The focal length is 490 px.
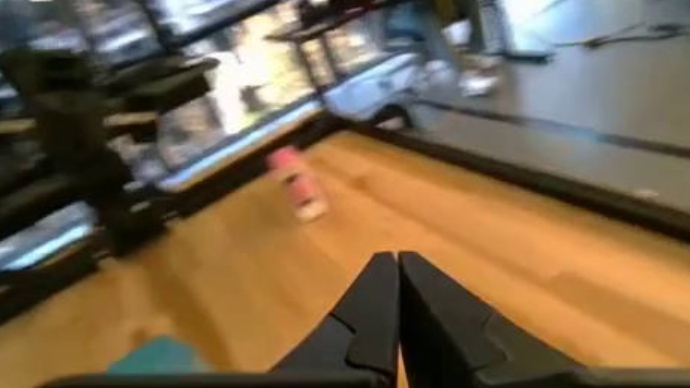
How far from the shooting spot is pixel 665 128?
2259mm

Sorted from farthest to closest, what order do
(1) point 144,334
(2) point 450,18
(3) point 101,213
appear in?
(2) point 450,18, (3) point 101,213, (1) point 144,334

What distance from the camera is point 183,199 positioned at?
0.806 m

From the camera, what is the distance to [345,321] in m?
0.071

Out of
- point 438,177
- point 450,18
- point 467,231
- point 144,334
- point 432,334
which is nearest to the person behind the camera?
point 432,334

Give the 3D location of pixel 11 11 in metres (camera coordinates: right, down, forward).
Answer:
(-2.217, -1.215, 3.218)

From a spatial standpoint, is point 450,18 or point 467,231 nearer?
point 467,231

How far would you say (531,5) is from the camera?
14.153 feet

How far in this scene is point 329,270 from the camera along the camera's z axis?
0.516 m

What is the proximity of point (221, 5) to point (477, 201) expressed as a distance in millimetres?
3454

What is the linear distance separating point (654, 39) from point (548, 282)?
349.1 cm

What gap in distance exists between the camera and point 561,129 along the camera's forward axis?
2.591 metres

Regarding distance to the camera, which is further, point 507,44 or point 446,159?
point 507,44

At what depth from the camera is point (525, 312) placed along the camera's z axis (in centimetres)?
37.1

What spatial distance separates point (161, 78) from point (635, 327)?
43.83 inches

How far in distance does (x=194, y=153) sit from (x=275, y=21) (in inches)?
45.01

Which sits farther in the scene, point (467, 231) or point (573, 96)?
point (573, 96)

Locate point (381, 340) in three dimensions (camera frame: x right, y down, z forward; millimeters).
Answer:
(5, 20, 65)

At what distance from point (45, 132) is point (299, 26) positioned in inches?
96.57

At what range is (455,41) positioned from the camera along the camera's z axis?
11.823 ft

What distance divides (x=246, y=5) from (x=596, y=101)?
2.440 meters

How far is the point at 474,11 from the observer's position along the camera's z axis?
3.557 m

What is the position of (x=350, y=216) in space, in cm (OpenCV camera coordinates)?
(0.7, 2.8, 59.6)
